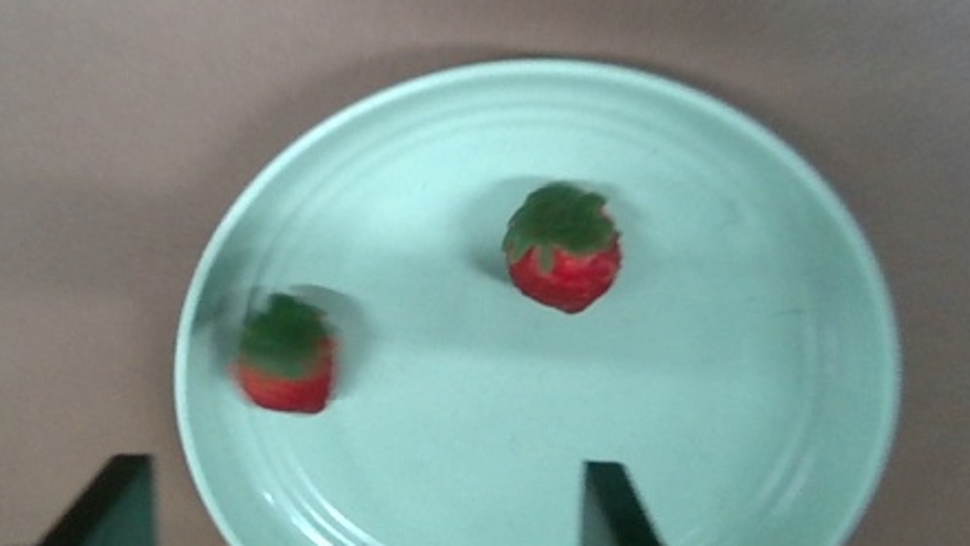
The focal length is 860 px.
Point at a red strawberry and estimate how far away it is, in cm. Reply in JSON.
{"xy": [560, 244], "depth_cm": 21.7}
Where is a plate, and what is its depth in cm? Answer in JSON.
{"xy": [407, 513], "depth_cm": 27.3}
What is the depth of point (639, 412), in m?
0.26
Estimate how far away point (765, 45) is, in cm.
22.9
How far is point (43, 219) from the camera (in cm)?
25.6
